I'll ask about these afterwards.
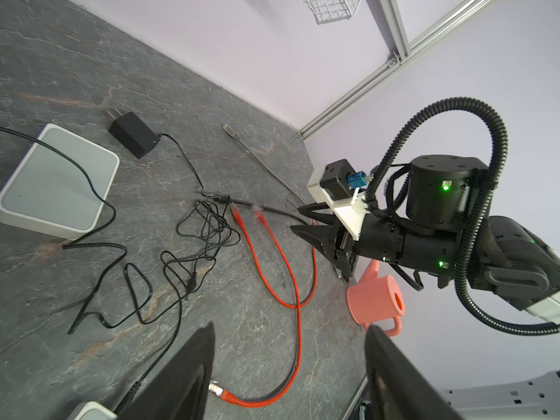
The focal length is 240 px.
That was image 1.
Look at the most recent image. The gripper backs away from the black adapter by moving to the right.
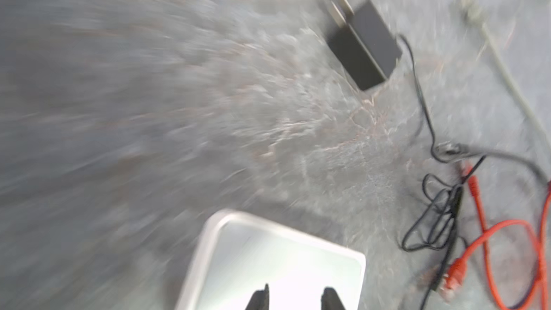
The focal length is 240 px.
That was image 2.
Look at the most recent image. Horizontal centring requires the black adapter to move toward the left.
